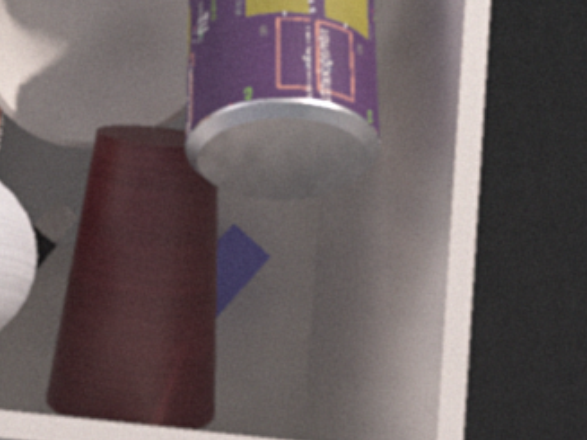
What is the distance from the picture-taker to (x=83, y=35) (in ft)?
2.143

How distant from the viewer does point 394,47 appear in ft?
2.195

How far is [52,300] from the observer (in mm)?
745

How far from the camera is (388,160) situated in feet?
2.152

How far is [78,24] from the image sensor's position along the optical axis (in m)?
0.650

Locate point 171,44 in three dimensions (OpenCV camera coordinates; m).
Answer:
(-0.049, -0.071, 0.668)

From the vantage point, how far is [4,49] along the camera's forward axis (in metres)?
0.635

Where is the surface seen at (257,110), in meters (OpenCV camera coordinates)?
(-0.012, -0.036, 0.540)

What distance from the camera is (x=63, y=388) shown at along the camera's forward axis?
2.094 ft

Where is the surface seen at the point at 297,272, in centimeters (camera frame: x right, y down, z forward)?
(0.2, 2.4, 77.0)

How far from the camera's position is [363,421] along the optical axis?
0.647 meters

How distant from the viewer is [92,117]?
26.04 inches
